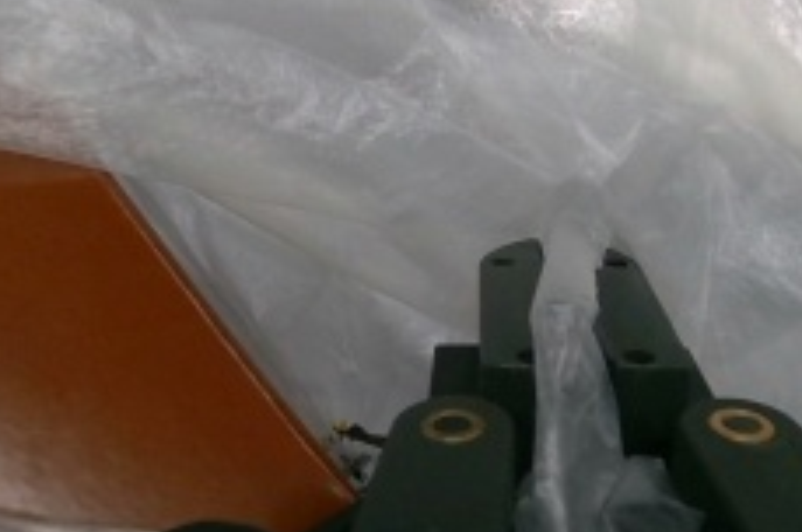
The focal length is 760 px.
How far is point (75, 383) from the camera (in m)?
0.099
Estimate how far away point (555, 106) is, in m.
0.123
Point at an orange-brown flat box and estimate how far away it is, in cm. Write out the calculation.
Position in the image: (8, 348)
Opposite edges: (11, 513), (72, 169)
Size in pixels = √((72 − 11)² + (513 − 169)²) = 349 px
Actual size ≈ 4.8 cm
Distance = focal length × actual size / size in pixels = 760 × 4.8 / 349 = 10.5 cm
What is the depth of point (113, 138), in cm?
11.8
